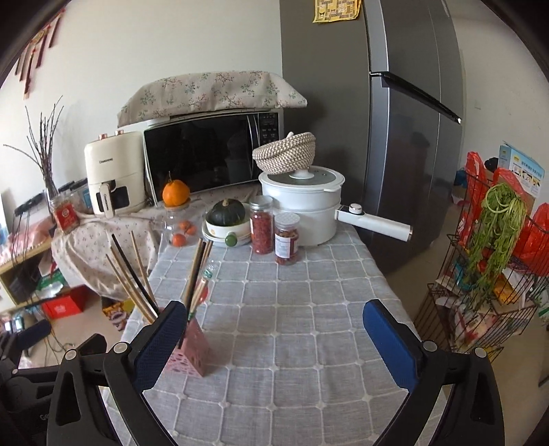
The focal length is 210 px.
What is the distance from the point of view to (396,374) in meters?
0.065

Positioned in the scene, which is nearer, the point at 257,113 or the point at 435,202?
the point at 257,113

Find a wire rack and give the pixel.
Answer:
(487, 268)

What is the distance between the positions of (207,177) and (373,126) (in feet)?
1.772

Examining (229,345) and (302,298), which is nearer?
(229,345)

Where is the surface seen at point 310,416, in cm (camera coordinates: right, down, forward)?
(4.8, 24.9, 22.1)

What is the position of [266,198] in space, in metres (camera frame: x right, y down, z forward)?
(-0.023, -0.104, 0.505)

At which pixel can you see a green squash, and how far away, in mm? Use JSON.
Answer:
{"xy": [227, 213], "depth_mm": 560}

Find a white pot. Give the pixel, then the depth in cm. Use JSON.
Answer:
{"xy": [302, 209], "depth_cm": 49.7}

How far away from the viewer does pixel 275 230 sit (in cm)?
48.2

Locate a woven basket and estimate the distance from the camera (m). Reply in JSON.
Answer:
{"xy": [287, 153], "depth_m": 0.478}

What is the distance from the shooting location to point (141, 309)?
246 millimetres

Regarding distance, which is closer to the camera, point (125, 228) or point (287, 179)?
point (287, 179)

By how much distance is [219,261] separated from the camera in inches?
20.89

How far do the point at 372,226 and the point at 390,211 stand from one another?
0.224 m

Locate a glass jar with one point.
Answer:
(178, 226)

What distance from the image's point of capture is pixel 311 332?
354 millimetres

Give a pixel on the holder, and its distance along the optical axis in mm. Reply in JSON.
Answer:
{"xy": [192, 350], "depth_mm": 255}

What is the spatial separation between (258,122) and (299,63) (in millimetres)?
401

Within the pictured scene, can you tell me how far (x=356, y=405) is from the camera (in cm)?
22.6

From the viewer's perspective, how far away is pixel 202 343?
299 mm

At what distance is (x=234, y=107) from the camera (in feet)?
1.773

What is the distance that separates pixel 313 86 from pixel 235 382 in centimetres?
92.8
